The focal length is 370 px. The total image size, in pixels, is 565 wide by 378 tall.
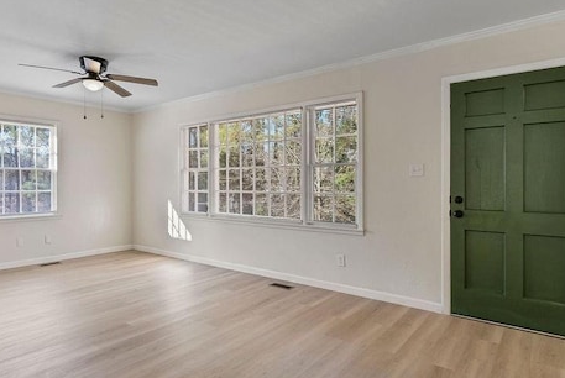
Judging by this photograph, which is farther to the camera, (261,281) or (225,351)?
(261,281)

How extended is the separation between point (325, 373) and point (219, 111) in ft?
12.8

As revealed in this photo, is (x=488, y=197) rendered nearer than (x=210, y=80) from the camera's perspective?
Yes

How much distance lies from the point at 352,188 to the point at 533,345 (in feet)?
6.81

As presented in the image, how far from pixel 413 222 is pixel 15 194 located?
5421 millimetres

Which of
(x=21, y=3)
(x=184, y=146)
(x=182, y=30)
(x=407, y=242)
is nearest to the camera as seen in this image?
(x=21, y=3)

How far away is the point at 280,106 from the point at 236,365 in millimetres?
3167

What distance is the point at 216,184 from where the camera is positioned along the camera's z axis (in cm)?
547

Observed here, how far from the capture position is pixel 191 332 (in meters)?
3.00

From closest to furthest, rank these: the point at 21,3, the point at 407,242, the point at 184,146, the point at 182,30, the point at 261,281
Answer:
1. the point at 21,3
2. the point at 182,30
3. the point at 407,242
4. the point at 261,281
5. the point at 184,146

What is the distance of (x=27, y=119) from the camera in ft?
17.0

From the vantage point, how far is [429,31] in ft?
11.2

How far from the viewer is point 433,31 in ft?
11.2

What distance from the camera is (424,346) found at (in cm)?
288

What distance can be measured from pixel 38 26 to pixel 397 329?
3.97m

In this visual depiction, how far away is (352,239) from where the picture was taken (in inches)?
163

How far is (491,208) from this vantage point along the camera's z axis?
3410 millimetres

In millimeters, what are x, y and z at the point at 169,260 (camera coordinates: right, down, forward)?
(-1820, 1143, 5769)

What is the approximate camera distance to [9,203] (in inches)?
199

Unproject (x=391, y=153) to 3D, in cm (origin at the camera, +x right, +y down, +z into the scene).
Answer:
(111, -37, 391)

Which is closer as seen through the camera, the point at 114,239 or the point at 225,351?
the point at 225,351

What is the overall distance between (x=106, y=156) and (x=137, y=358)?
4.56 meters

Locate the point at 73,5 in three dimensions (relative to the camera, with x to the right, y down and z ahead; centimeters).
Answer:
(-157, -137, 263)
